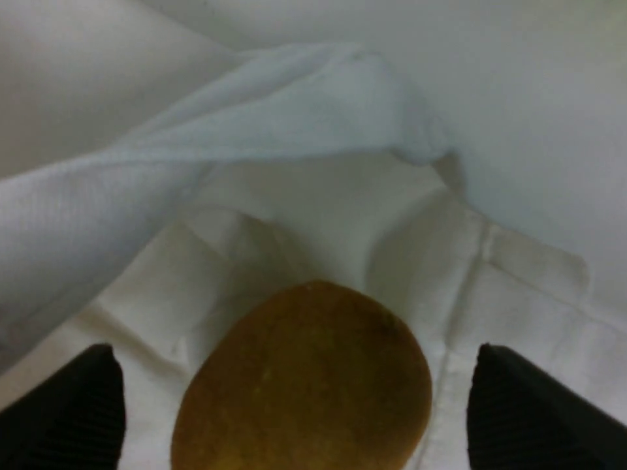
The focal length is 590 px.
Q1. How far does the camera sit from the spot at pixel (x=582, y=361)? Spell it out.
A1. Eight inches

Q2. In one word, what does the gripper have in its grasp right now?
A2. Nothing

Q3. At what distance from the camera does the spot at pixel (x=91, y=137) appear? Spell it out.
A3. Seven inches

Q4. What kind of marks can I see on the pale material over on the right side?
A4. It has straight lines that look like creases or seams, some of them crossing each other.

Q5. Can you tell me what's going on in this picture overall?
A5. A rounded, orange-brown object that looks like a fruit rests on rumpled whitish material, with a fold of it rising behind. Two dark gripper fingertips show at the lower left and lower right, on either side of the object. The scene is dim and slightly blurry.

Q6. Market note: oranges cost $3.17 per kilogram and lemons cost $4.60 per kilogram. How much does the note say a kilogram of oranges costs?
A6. $3.17 per kilogram

